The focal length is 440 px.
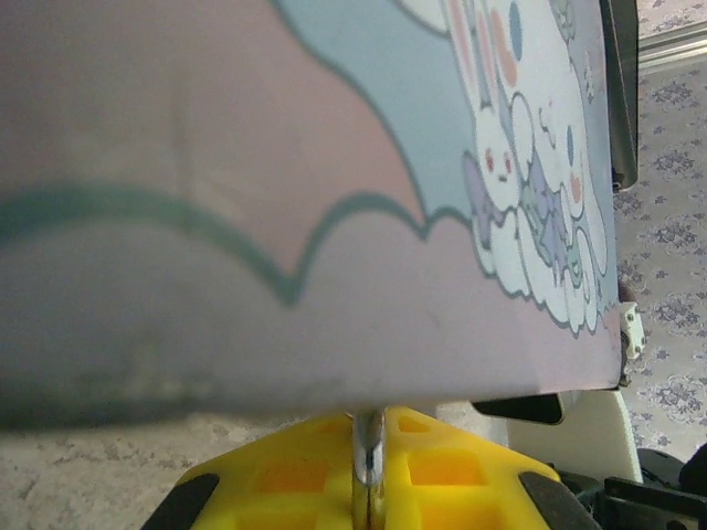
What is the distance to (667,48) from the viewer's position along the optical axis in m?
0.669

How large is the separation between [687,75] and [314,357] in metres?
0.868

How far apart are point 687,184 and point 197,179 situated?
2.589 feet

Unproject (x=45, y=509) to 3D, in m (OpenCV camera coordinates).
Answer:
(-0.059, 0.046, 0.080)

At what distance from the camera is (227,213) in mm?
37

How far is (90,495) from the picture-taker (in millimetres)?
86

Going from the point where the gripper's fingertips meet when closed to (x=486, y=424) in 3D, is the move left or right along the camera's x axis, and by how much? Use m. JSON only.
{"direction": "right", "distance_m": 0.077}

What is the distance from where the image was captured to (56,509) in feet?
0.269

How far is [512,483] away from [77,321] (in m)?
0.057

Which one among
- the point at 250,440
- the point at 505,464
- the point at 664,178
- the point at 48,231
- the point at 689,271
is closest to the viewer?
the point at 48,231

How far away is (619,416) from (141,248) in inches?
7.12

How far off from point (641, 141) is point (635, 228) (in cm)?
14.4

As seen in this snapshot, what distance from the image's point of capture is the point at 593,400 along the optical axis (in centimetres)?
16.5

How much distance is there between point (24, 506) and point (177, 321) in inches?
2.90

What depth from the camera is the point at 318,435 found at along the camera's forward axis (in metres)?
0.075

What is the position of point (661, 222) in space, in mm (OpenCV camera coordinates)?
(454, -65, 644)

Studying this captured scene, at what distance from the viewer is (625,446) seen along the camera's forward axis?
0.161m

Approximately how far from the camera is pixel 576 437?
0.562 ft

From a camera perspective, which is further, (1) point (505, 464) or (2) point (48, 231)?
(1) point (505, 464)

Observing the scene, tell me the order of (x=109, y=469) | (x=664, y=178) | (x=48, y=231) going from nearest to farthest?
(x=48, y=231) → (x=109, y=469) → (x=664, y=178)

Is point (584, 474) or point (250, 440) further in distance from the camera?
point (584, 474)

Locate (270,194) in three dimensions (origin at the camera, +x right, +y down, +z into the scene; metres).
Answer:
(-0.008, -0.006, 0.038)

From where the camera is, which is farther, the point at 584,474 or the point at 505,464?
the point at 584,474

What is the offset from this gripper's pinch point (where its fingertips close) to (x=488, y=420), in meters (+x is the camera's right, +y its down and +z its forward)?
(0.079, 0.060, 0.173)

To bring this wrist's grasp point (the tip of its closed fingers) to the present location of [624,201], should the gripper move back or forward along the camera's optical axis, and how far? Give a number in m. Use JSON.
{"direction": "forward", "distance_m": 0.586}

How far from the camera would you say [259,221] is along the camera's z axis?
0.038 meters

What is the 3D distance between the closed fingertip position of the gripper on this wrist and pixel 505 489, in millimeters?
39
